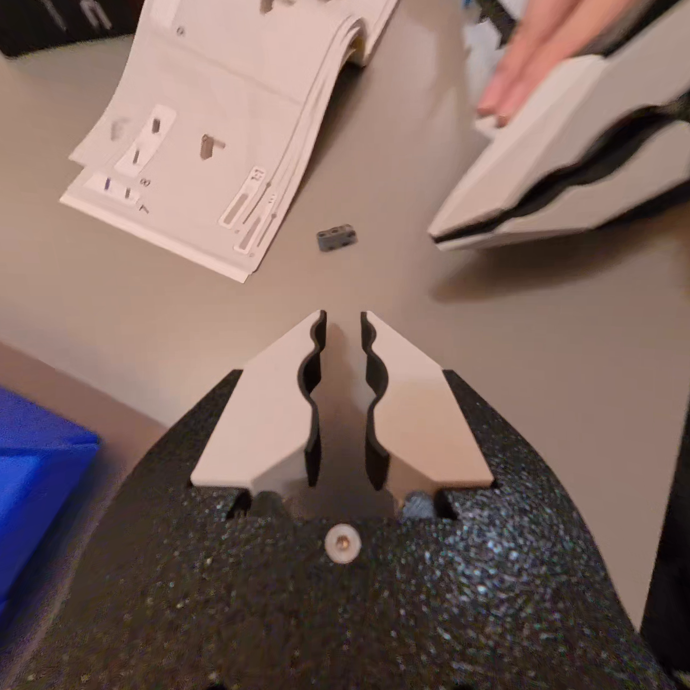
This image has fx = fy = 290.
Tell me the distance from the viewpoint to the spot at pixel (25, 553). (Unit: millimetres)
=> 112 mm
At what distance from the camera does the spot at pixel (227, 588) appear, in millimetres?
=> 45 mm
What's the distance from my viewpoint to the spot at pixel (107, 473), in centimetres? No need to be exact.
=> 15 cm
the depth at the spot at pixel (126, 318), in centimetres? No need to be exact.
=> 16 cm
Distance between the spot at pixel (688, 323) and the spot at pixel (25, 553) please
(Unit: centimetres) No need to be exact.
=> 36 cm
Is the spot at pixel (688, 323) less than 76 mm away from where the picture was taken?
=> no
